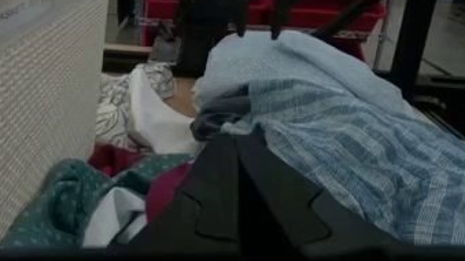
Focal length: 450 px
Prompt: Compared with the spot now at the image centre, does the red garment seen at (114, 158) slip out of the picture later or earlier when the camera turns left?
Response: later

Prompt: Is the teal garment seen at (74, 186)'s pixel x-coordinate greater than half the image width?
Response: no

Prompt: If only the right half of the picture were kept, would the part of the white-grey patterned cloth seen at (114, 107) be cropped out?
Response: yes

